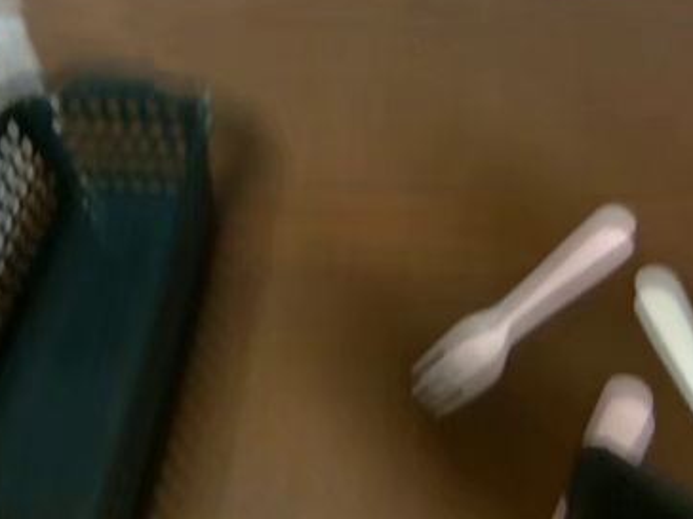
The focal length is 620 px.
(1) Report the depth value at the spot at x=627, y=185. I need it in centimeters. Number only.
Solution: 38.4
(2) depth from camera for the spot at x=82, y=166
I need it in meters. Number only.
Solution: 0.378
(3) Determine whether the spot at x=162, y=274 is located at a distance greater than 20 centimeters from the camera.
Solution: Yes.
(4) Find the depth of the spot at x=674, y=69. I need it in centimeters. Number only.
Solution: 43.0
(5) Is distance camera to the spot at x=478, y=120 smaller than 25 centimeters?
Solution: No.
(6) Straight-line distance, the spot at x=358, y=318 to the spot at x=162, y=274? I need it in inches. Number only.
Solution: 4.5
